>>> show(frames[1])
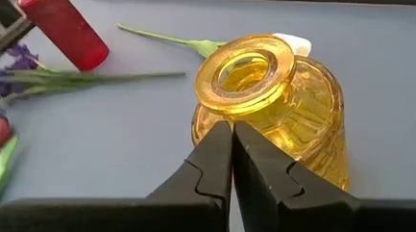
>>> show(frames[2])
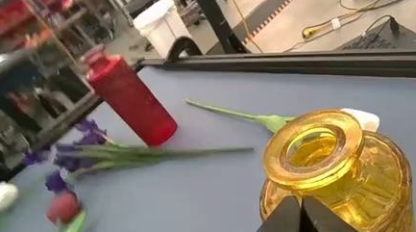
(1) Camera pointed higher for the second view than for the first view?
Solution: Yes
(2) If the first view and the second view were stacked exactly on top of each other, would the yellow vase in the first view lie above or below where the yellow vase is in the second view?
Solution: Above
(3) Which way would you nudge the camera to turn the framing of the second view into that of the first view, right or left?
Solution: Right
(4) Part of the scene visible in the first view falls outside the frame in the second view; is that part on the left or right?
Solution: Right
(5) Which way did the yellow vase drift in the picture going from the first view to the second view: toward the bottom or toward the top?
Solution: Toward the bottom
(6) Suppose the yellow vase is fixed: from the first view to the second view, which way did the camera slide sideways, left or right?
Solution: Left
